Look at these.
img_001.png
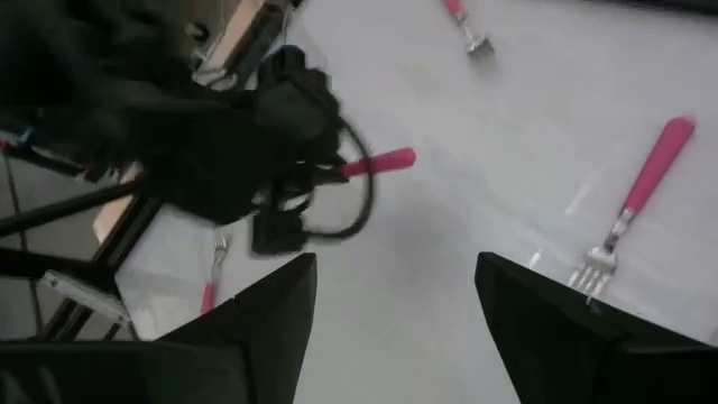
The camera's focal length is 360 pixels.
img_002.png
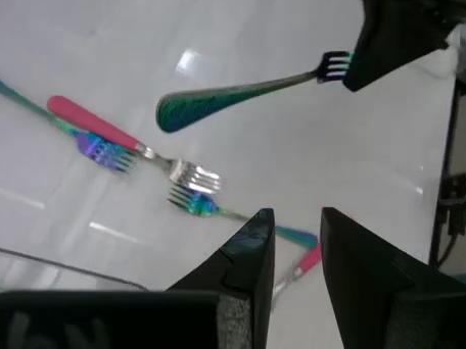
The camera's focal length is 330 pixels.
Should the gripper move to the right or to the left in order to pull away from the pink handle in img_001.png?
Left.
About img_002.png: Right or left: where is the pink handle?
Left.
